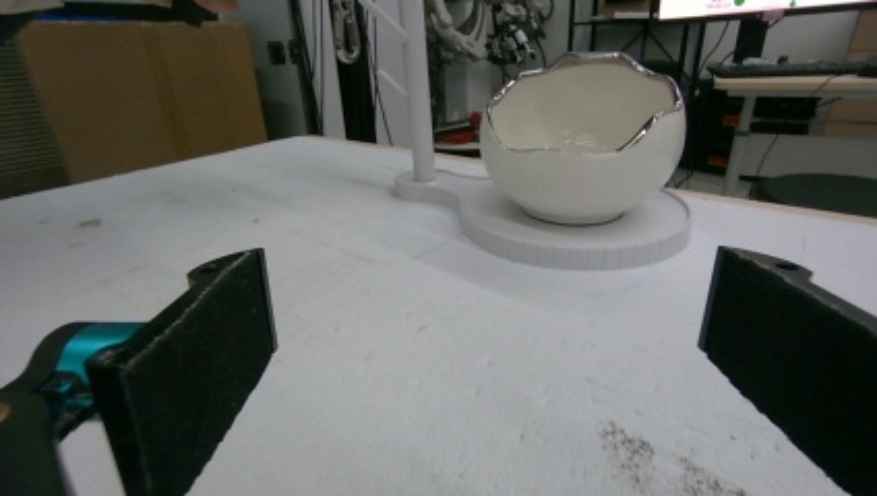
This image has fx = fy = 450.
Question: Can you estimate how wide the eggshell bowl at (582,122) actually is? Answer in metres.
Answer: 0.123 metres or so.

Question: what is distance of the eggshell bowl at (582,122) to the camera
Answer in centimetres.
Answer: The camera is 34.5 centimetres from the eggshell bowl at (582,122).

